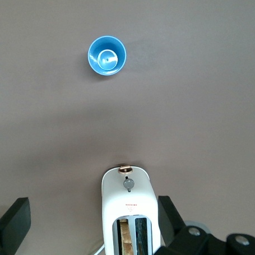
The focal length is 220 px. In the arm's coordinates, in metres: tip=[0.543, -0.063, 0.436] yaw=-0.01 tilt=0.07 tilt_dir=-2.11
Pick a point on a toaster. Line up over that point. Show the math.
Toaster: at (129, 211)
Going straight down, the gripper lands at: (108, 114)
Offset right in the picture ≈ 0.049 m
Offset up in the picture ≈ -0.193 m
Picture right, in the arm's axes = (cos(yaw), sin(yaw)) = (cos(-0.01), sin(-0.01)) = (1.000, -0.010)
Picture up, in the arm's axes = (-sin(yaw), cos(yaw)) = (0.010, 1.000)
Move = offset right × picture right + offset up × picture up = 0.049 × (1.000, -0.010) + (-0.193) × (0.010, 1.000) = (0.047, -0.193) m
Target = tip + move = (0.543, -0.063) + (0.047, -0.193) = (0.590, -0.256) m
Length of the move = √(0.047² + (-0.193)²) = 0.199 m
Lined up before moving (within 0.02 m)? 0.199 ≥ 0.02, so no
